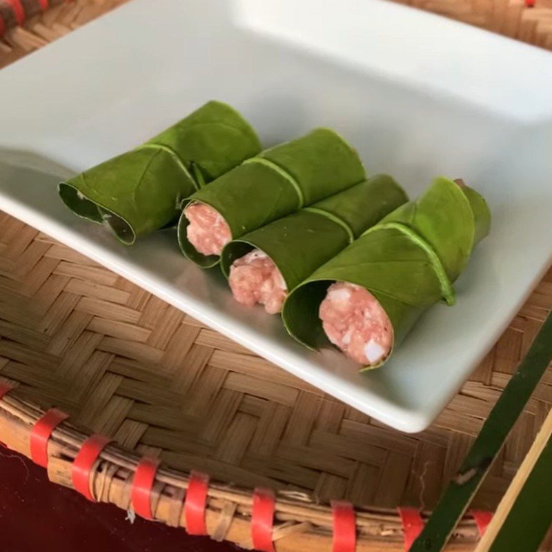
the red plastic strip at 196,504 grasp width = 0.6 centimeters
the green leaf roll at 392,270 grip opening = 2.9 centimeters
